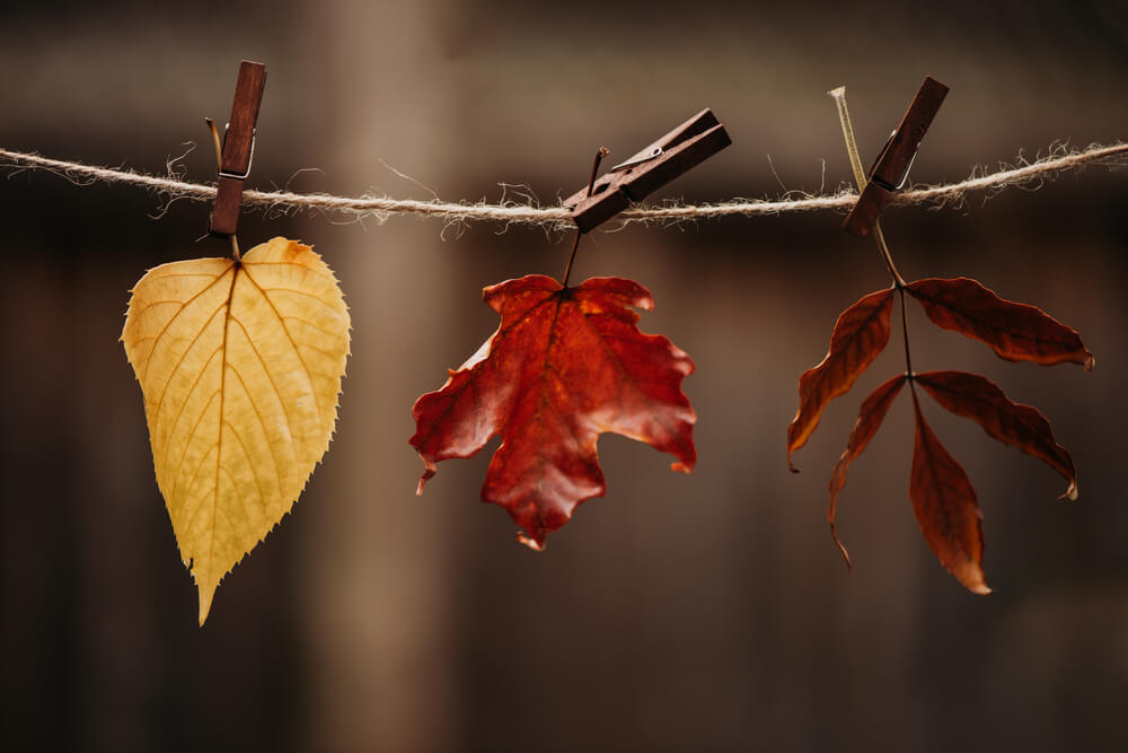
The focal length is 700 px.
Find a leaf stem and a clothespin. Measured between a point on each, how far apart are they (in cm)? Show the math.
Leaf stem: at (877, 226), depth: about 15.5 cm
Clothespin: at (237, 148), depth: about 15.9 cm
Offset across the image: about 14.4 cm
Depth offset = 15.9 - 15.5 = 0.4 cm
Distance = sqrt(offset across the image^2 + depth offset^2) = sqrt(14.4^2 + 0.4^2) = 14.4 cm
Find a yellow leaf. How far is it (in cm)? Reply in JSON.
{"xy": [237, 391], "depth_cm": 17.0}
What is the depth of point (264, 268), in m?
0.170
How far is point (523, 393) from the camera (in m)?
0.167
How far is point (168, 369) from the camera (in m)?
0.169
